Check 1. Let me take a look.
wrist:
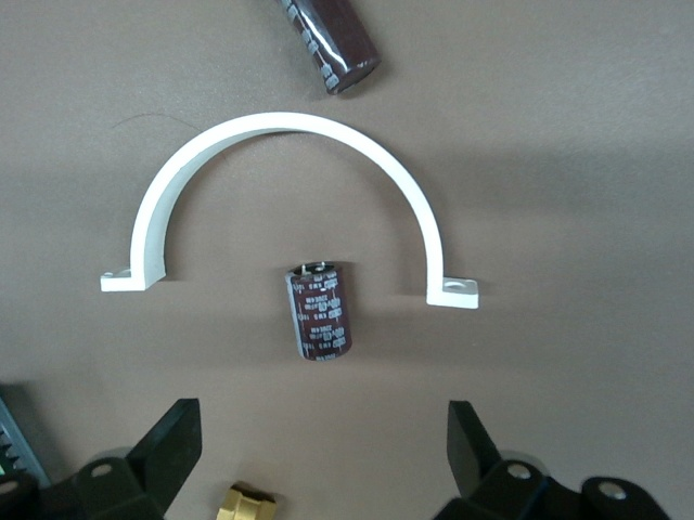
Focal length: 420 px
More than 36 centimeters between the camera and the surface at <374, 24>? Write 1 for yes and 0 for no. 0
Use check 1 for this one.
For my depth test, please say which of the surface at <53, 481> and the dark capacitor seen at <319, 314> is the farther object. the surface at <53, 481>
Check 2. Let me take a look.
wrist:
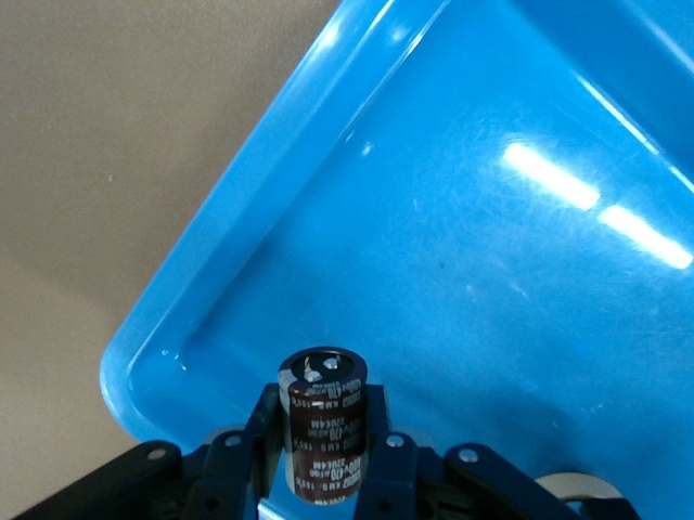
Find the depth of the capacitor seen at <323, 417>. approximately 13.3 centimeters
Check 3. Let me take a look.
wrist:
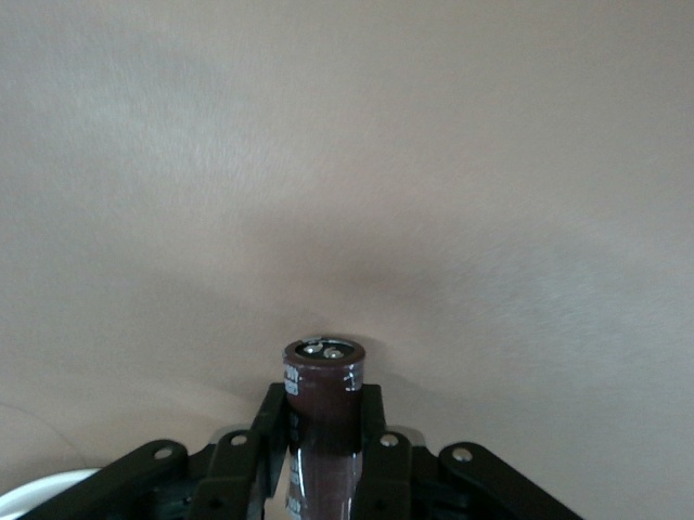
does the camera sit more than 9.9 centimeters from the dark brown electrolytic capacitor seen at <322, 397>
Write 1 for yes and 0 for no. 1
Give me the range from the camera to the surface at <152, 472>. approximately 10.2 centimeters
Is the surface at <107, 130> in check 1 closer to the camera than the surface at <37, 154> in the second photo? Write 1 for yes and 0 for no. 0
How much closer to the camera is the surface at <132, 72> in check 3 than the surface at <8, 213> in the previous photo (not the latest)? 4.0 centimeters
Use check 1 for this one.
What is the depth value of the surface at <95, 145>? approximately 22.5 centimeters
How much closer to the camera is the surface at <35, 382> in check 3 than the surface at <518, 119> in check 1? 3.6 centimeters
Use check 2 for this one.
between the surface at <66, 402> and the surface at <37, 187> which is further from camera the surface at <66, 402>
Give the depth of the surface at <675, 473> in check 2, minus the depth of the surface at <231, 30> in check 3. 5.1 centimeters
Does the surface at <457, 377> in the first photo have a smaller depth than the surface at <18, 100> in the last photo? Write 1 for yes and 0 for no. 0
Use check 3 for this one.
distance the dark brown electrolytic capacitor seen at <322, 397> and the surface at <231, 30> approximately 13.7 centimeters
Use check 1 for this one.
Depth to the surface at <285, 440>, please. approximately 26.8 centimeters
